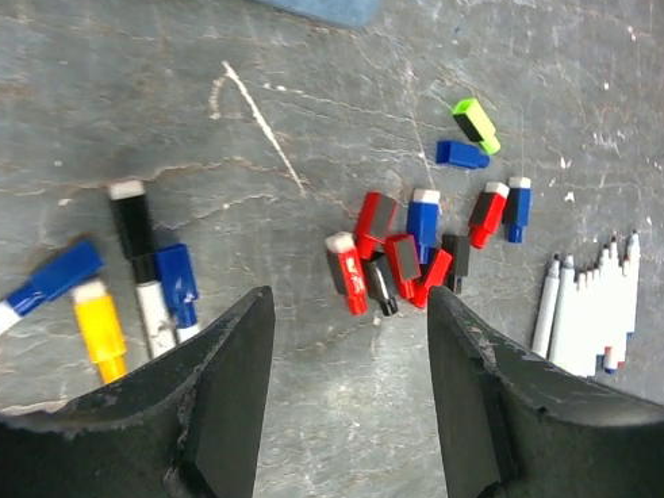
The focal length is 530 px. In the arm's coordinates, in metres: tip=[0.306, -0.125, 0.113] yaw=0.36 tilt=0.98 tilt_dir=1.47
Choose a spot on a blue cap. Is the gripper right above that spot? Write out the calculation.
Blue cap: at (76, 264)
Where the gripper would land: (223, 267)
Offset right in the picture ≈ -0.060 m
Offset up in the picture ≈ 0.006 m
Picture right, in the arm's axes = (cos(yaw), sin(yaw)) = (cos(0.36), sin(0.36)) = (0.936, 0.352)
Picture up, in the arm's axes = (-sin(yaw), cos(yaw)) = (-0.352, 0.936)
Move = offset right * picture right + offset up * picture up = -0.060 * (0.936, 0.352) + 0.006 * (-0.352, 0.936) = (-0.058, -0.016) m
Target = tip + move = (0.306, -0.125) + (-0.058, -0.016) = (0.248, -0.141) m
Distance to move = sqrt((-0.058)^2 + (-0.016)^2) = 0.060 m
Lined up (within 0.02 m)? 0.060 >= 0.02, so no
